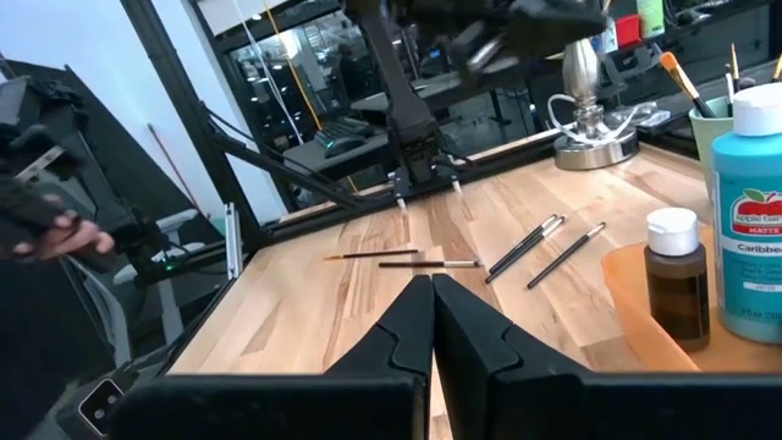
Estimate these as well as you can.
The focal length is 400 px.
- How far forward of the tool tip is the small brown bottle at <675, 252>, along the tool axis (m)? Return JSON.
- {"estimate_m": 0.128}
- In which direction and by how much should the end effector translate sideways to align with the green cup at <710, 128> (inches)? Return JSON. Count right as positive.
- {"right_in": 10.8}
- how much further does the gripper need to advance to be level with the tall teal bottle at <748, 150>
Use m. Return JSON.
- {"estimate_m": 0.122}
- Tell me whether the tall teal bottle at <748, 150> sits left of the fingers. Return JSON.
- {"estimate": false}
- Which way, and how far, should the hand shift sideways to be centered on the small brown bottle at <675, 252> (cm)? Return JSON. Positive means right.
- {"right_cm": 16.2}
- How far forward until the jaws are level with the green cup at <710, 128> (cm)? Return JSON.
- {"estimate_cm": 27.2}
